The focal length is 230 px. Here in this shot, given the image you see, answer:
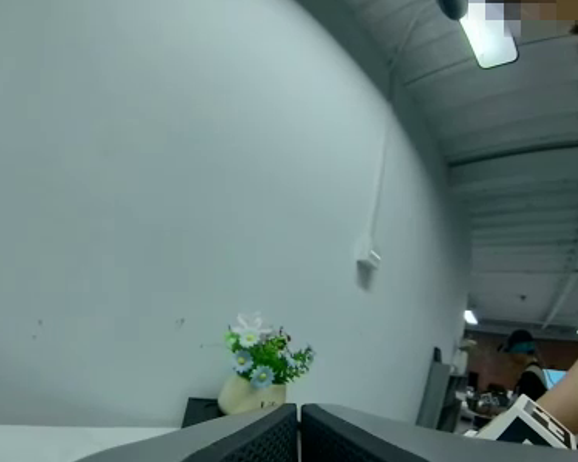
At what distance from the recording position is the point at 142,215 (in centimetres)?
39.5

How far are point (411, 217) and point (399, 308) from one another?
0.466 meters

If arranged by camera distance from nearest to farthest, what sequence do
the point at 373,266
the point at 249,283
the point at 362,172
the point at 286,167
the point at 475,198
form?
the point at 249,283 → the point at 286,167 → the point at 373,266 → the point at 362,172 → the point at 475,198

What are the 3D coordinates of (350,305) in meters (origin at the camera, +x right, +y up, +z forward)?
(0.201, -0.236, 0.715)

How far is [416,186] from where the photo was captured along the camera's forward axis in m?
1.210

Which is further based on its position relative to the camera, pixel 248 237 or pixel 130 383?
pixel 248 237

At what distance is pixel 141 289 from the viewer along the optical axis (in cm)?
36.7

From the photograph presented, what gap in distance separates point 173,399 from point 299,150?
0.682m

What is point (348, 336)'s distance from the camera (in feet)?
2.270

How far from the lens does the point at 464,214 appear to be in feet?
6.652

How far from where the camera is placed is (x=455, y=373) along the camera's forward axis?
1.210m

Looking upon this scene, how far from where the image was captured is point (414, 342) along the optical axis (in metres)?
1.034

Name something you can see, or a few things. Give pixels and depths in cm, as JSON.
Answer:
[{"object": "flowers", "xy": [255, 370], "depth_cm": 29.9}]

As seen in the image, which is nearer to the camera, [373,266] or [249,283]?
[249,283]

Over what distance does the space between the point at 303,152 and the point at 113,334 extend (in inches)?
25.00

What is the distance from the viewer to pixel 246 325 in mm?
382

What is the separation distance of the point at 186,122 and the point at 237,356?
0.473 meters

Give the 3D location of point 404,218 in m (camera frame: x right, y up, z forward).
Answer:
(0.534, 0.074, 1.048)
